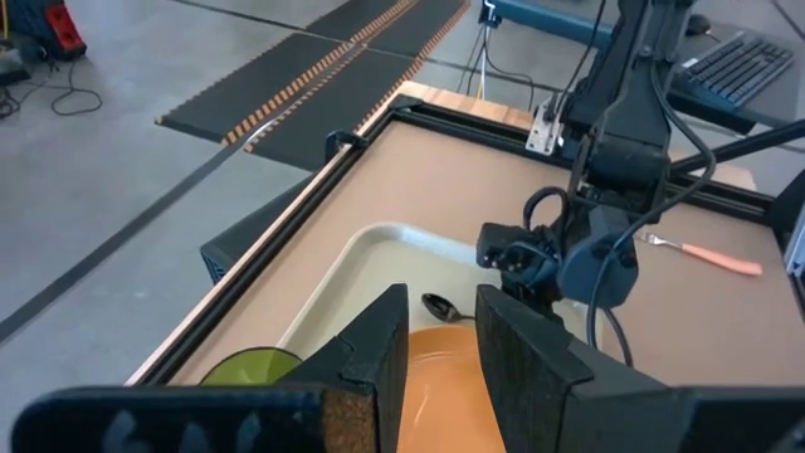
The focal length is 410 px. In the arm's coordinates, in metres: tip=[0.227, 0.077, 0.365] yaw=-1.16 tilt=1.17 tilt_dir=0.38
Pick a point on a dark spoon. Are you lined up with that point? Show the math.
Dark spoon: pixel (440, 307)
Spot straight below the gripper: below the picture
Gap right in the picture ≈ 0.059 m
Gap up in the picture ≈ 0.258 m
Picture right, in the arm's axes = (cos(yaw), sin(yaw)) = (cos(-1.16), sin(-1.16)) = (0.399, -0.917)
Picture up, in the arm's axes = (-sin(yaw), cos(yaw)) = (0.917, 0.399)
Move = gap right × picture right + gap up × picture up = 0.059 × (0.399, -0.917) + 0.258 × (0.917, 0.399) = (0.260, 0.049) m
New position = tip + move = (0.227, 0.077) + (0.260, 0.049) = (0.487, 0.126) m
Length of the move = √(0.260² + 0.049²) = 0.265 m
Lined up (within 0.02 m)? 0.265 ≥ 0.02, so no
